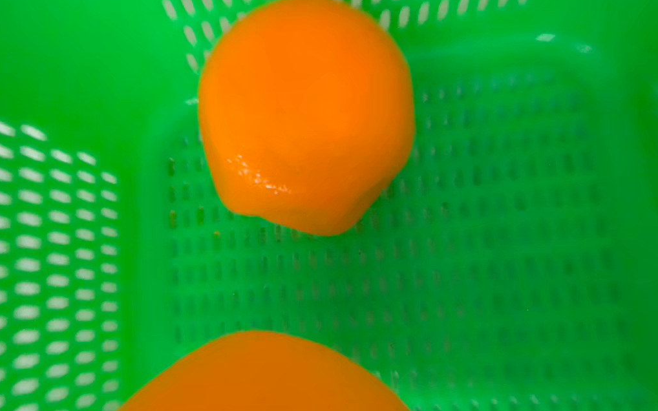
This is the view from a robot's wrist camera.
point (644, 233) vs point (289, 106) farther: Point (644, 233).
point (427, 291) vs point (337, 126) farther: Point (427, 291).
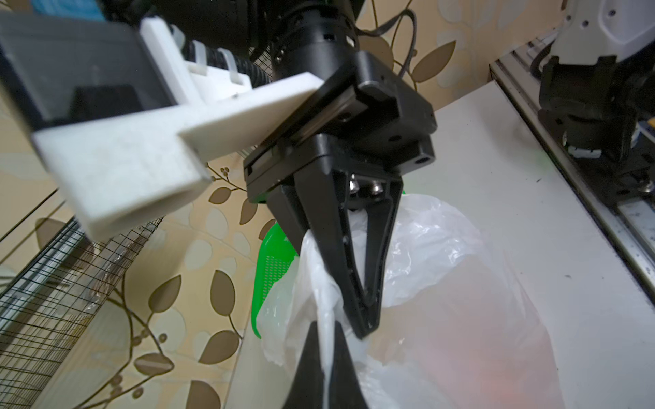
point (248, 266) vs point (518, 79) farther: Point (248, 266).
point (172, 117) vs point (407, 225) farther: Point (407, 225).
